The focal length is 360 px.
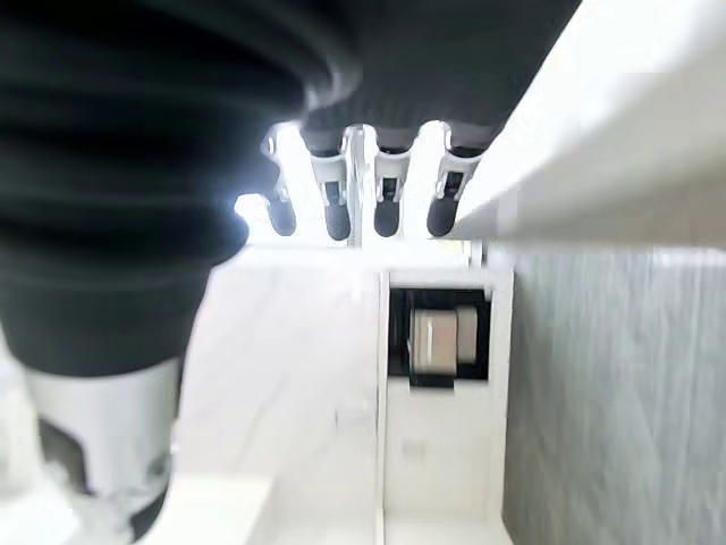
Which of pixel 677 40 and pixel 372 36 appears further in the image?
pixel 677 40

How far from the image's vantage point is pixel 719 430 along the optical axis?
27.16 inches

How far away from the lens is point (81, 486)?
0.075 m

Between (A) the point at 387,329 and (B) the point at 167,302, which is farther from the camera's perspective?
(A) the point at 387,329

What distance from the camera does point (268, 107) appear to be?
0.064 metres

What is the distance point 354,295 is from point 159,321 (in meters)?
1.680

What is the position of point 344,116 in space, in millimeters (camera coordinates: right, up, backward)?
(0, 47, -97)

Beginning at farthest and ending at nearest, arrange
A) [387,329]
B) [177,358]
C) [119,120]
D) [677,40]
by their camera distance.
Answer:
[387,329] → [677,40] → [177,358] → [119,120]

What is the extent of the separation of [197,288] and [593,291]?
127.1cm

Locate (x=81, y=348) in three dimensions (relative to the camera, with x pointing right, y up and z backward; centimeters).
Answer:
(-4.8, -1.1, -6.6)

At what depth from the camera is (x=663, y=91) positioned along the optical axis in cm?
11.5

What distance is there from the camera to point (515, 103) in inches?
3.56

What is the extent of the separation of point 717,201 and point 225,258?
173 millimetres

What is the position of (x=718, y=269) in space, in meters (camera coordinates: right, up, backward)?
(0.750, 0.041, -0.713)

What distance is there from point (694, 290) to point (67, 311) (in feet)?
3.485

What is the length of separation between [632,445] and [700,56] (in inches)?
44.08

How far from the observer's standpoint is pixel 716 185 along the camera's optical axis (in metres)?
0.124

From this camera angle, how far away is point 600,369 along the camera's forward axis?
1.035 metres

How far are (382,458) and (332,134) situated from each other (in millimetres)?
1783

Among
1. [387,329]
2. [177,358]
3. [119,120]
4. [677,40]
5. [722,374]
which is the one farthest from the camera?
[387,329]

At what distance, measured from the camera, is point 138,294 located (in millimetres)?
67

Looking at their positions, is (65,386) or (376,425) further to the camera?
(376,425)

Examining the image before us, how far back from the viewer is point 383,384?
168.0cm
